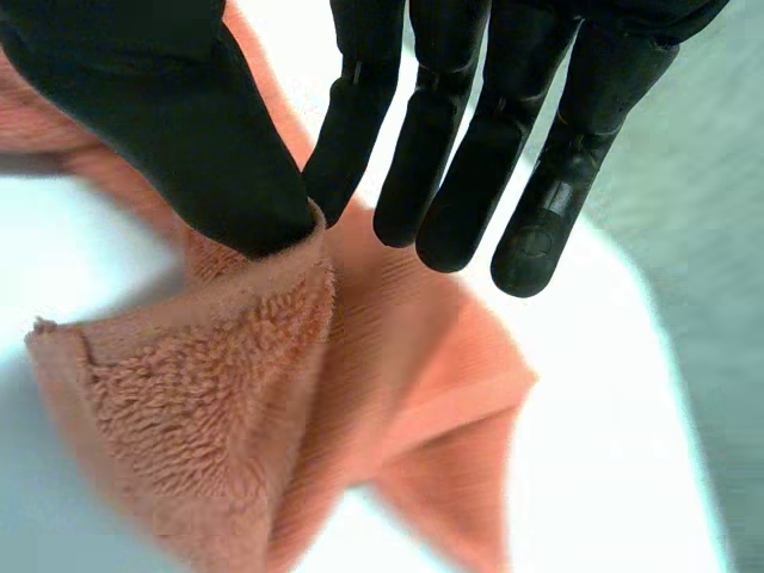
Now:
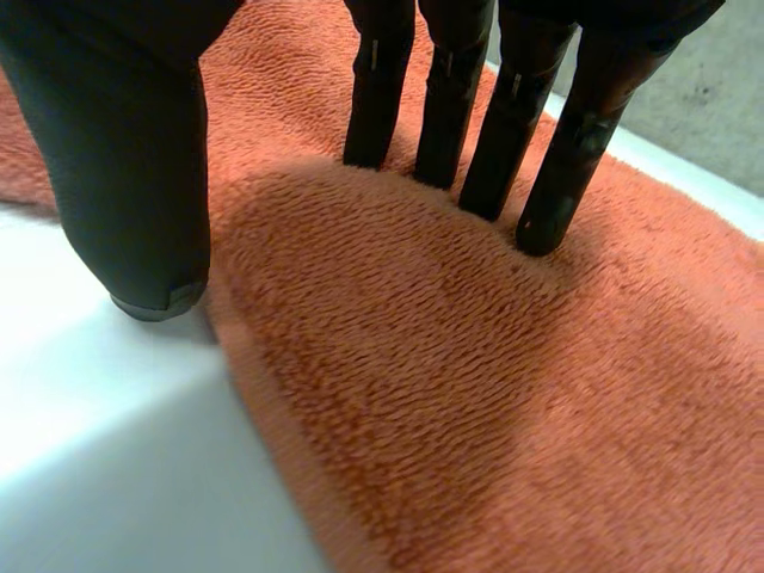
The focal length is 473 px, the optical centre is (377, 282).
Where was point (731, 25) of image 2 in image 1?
out of view
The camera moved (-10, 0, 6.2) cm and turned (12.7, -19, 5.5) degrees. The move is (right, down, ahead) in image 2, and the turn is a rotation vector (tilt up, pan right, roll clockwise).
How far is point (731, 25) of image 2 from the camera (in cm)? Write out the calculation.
Same point in image 1: out of view, so can't triangulate
Estimated depth ≈ 54.0 cm
